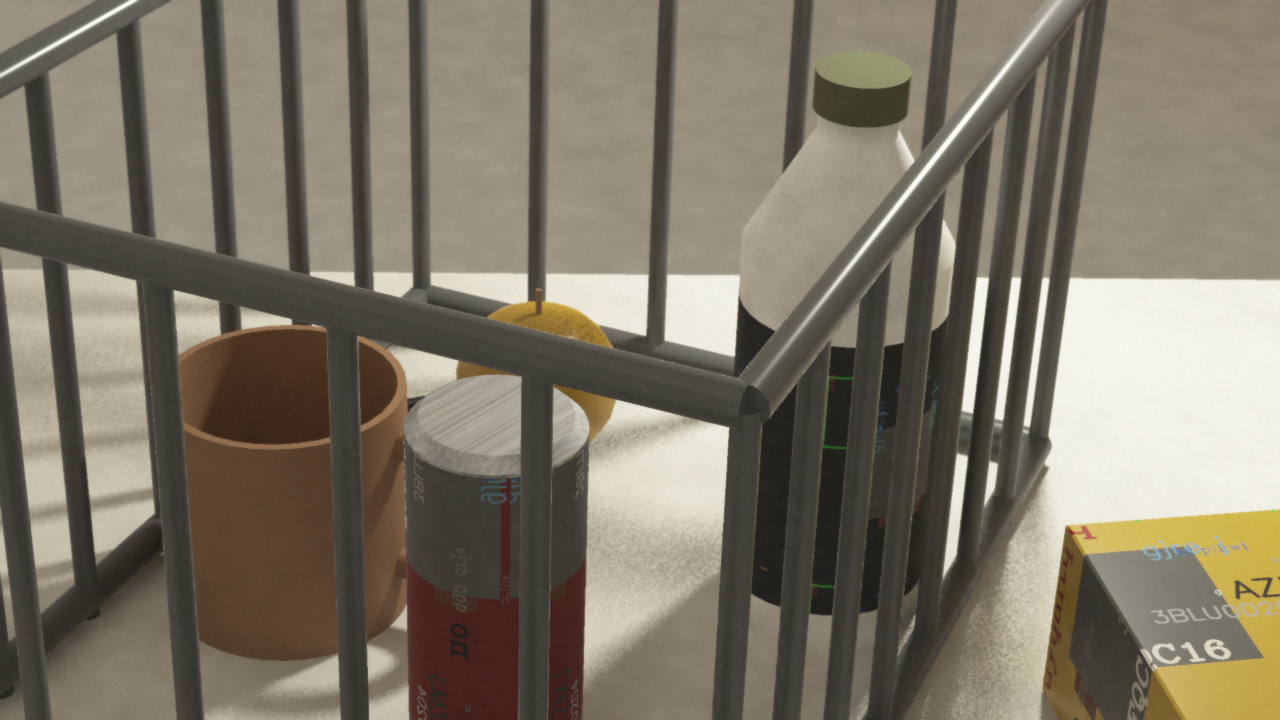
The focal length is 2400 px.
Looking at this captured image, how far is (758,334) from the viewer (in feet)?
2.532

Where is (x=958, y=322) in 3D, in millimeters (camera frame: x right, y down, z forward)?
(98, -12, 741)

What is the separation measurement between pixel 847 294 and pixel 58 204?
0.275m

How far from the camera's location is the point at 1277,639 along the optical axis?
715 millimetres

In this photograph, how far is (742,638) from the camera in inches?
22.91

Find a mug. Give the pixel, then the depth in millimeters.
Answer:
[286,490], 768 millimeters

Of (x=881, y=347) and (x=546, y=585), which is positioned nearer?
(x=546, y=585)

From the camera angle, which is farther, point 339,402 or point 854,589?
point 854,589

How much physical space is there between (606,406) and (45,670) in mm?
269

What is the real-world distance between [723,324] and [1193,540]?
0.981 feet

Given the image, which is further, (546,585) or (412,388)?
(412,388)

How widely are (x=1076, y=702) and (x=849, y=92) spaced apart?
0.208 metres

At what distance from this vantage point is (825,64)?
750 mm

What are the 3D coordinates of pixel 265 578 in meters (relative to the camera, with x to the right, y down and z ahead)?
(-0.122, 0.071, 0.784)

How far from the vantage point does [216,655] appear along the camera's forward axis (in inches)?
31.57

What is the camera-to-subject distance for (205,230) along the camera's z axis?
8.192 ft

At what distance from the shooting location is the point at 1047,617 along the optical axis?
0.836m

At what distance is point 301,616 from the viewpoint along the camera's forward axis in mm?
793
